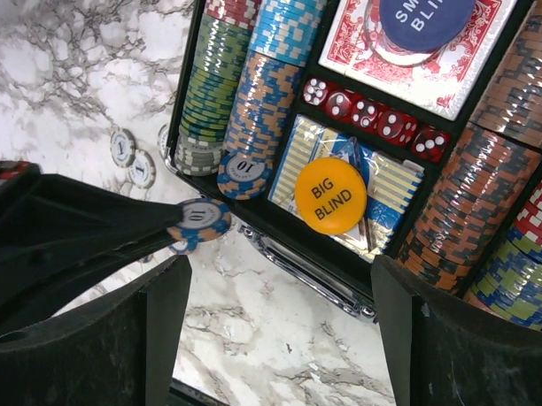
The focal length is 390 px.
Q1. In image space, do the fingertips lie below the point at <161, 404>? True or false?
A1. False.

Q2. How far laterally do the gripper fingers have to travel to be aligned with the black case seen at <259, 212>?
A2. It's 2.1 cm to the left.

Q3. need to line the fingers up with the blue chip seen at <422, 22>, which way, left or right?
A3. For the blue chip seen at <422, 22>, it's right.

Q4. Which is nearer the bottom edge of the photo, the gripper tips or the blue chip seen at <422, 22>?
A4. The gripper tips are closer to the bottom edge than the blue chip seen at <422, 22>.

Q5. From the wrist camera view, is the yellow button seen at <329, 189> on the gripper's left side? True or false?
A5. false

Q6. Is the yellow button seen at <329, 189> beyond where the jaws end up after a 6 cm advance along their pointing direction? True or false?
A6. true

